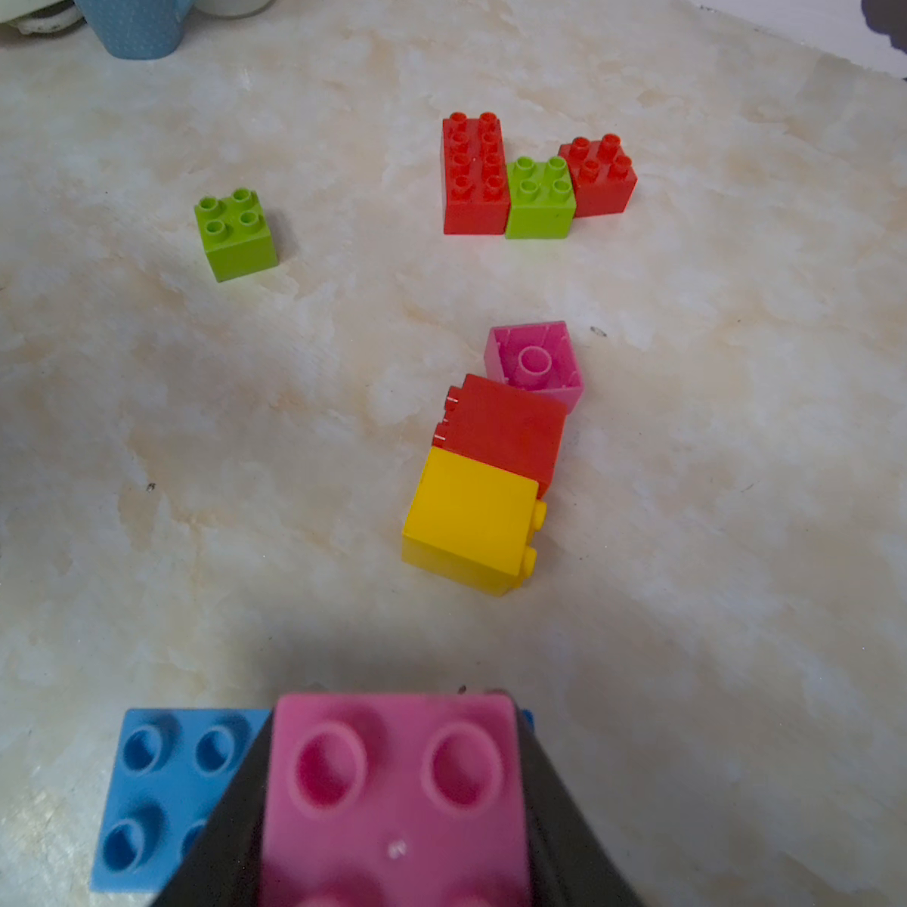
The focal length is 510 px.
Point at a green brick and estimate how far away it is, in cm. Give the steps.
Pixel: (240, 250)
Opposite edges: (203, 242), (267, 224)
Size in the image = √((267 - 203)² + (242 - 224)²) = 66 px
Actual size ≈ 3.1 cm
Depth = focal length × actual size / size in the image = 510 × 3.1 / 66 = 24.0 cm
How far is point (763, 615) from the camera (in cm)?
18.3
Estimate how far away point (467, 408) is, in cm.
18.6
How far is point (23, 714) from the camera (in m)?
0.17
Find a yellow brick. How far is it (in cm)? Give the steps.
Pixel: (477, 515)
Opposite edges: (412, 503), (528, 542)
Size in the image = √((528 - 412)² + (542 - 503)²) = 122 px
Actual size ≈ 3.9 cm
Depth = focal length × actual size / size in the image = 510 × 3.9 / 122 = 16.3 cm
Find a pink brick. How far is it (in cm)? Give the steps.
Pixel: (396, 801)
Opposite edges: (267, 800), (522, 800)
Size in the image = 522 - 267 = 255 px
Actual size ≈ 3.3 cm
Depth = focal length × actual size / size in the image = 510 × 3.3 / 255 = 6.6 cm
